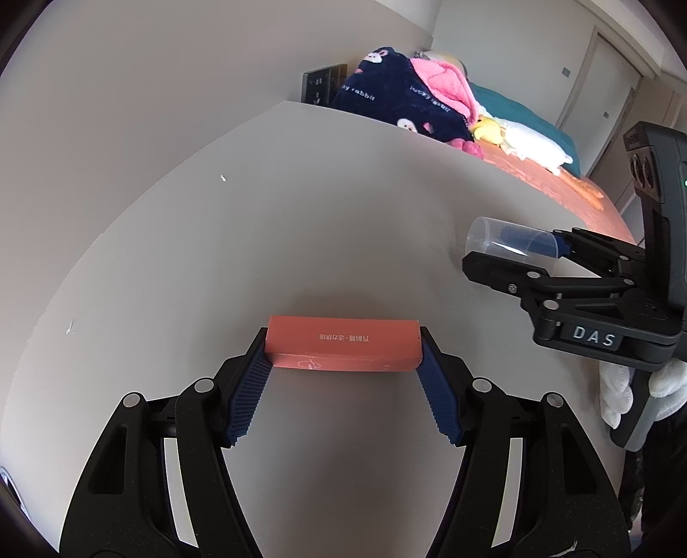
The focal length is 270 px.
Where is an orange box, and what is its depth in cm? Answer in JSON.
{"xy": [316, 344], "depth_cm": 10.4}
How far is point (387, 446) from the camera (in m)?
0.104
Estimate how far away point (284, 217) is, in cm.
17.9
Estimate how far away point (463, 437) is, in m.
0.060
